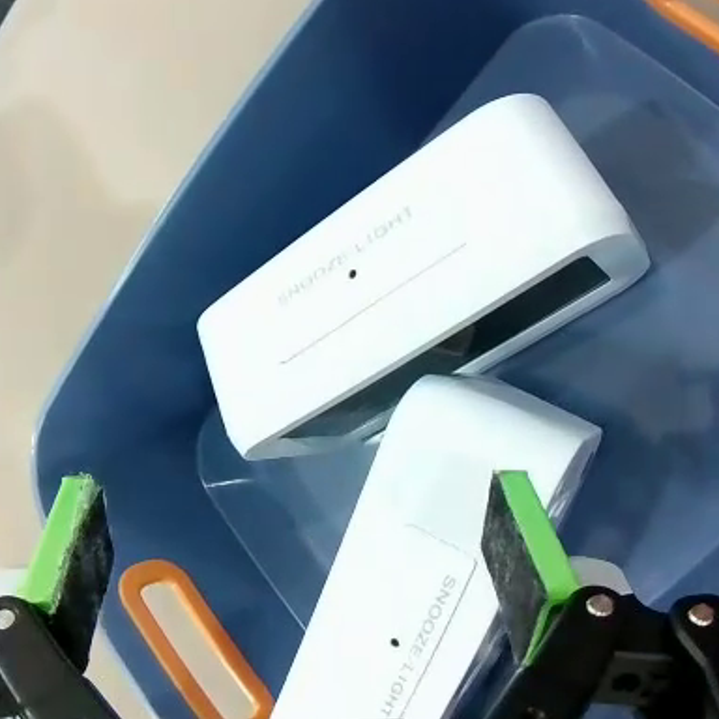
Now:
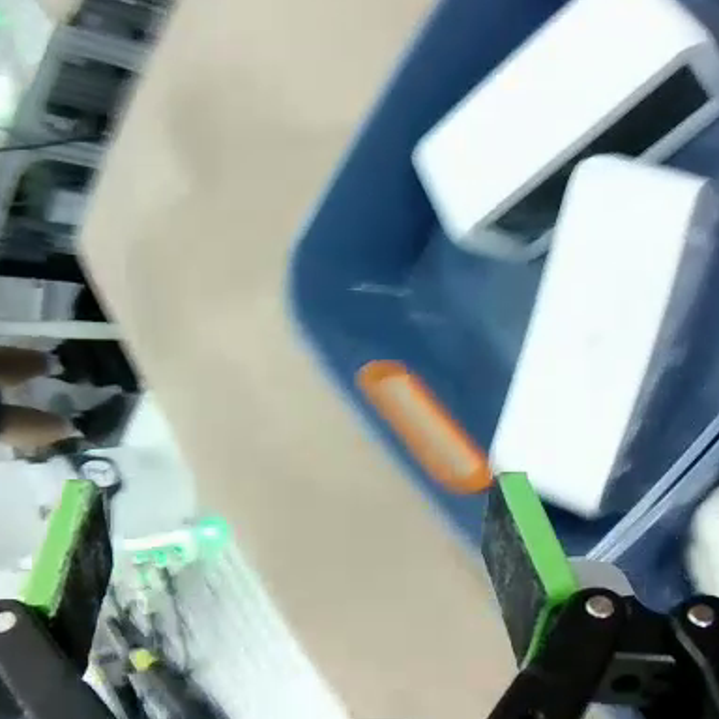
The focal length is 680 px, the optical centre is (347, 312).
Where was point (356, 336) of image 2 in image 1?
[130, 521]
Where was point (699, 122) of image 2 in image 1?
[592, 300]
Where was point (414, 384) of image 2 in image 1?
[189, 597]
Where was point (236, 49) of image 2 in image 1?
[48, 89]
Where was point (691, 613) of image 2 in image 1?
on the gripper
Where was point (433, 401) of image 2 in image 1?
[215, 616]
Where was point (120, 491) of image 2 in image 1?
out of view
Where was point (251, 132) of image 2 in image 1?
[53, 196]
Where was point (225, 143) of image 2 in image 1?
[26, 204]
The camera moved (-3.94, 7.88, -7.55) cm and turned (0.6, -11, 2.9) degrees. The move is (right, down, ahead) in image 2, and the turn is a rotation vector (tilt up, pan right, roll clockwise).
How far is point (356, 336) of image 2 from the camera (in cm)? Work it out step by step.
Match in image 1: (130, 521)
Lens distortion: too large to triangulate
Depth by eye ≈ 34.1 cm
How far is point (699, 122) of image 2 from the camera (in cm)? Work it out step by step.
Match in image 1: (592, 300)
Lens distortion: too large to triangulate
Depth by eye ≈ 26.5 cm
